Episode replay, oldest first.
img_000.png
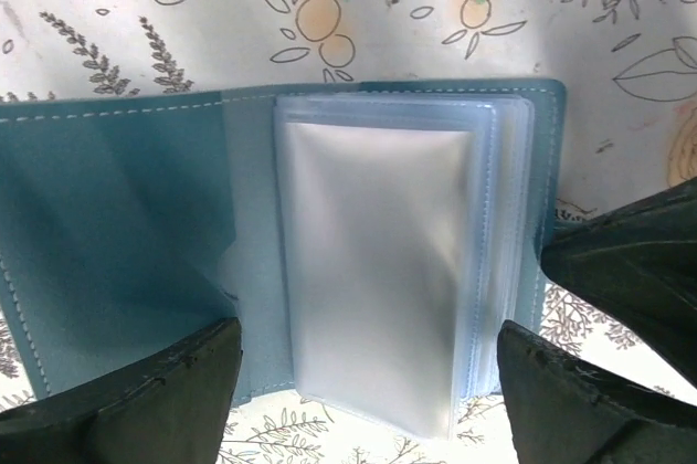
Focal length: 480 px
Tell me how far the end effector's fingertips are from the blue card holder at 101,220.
I'd put it at 8.0cm.

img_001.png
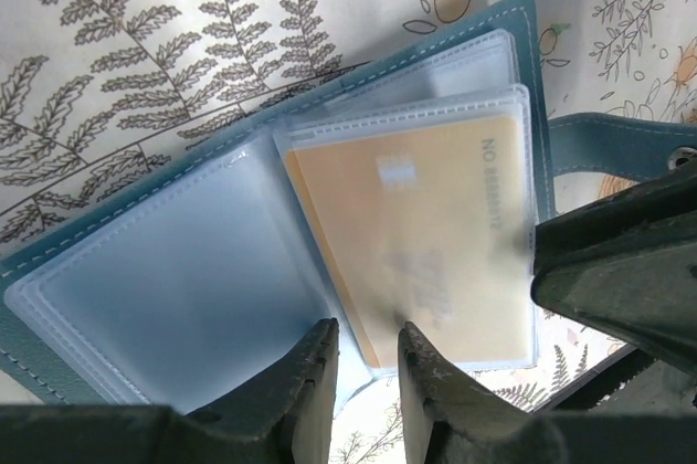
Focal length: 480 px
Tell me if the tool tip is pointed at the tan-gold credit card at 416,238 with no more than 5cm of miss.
Yes

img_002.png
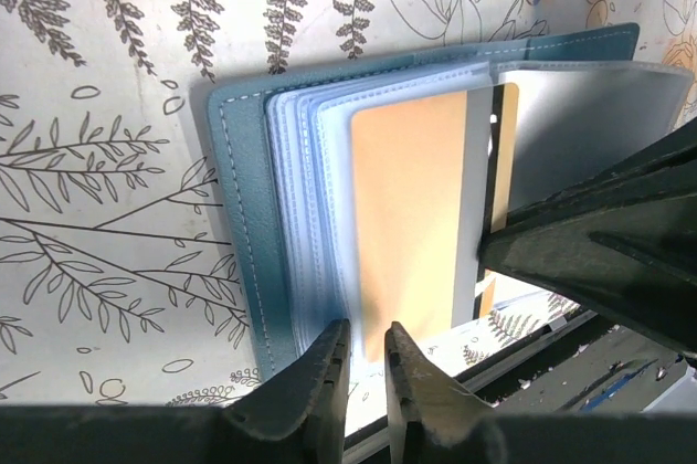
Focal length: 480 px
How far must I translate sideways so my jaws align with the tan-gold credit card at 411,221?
Roughly 1.4cm to the right.

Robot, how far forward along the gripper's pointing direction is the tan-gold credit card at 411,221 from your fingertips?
The tan-gold credit card at 411,221 is 1.9cm ahead.

